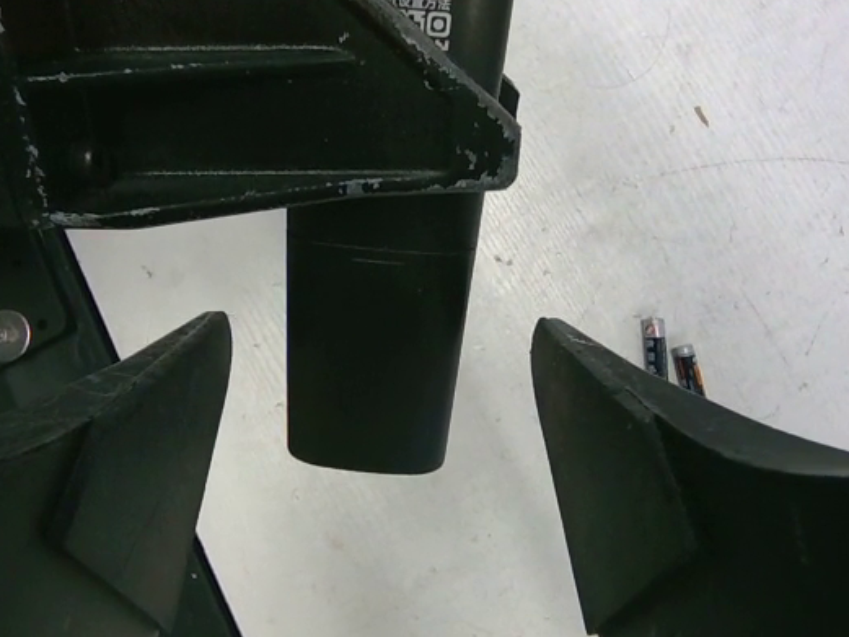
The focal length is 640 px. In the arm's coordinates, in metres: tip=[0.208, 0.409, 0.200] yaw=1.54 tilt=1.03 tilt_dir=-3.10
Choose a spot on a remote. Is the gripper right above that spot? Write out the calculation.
Remote: pixel (373, 352)
Going straight down, the gripper lands at: (378, 331)
Offset right in the picture ≈ 0.000 m
Offset up in the picture ≈ -0.005 m
Picture right, in the arm's axes = (cos(yaw), sin(yaw)) = (cos(1.54), sin(1.54)) = (0.031, 1.000)
Picture up, in the arm's axes = (-sin(yaw), cos(yaw)) = (-1.000, 0.031)
Move = offset right × picture right + offset up × picture up = 0.000 × (0.031, 1.000) + (-0.005) × (-1.000, 0.031) = (0.005, 0.000) m
Goal = tip + move = (0.208, 0.409) + (0.005, 0.000) = (0.213, 0.409) m
Length of the move = √(0.005² + 0.000²) = 0.005 m
Lined up (within 0.02 m)? 0.005 < 0.02, so yes
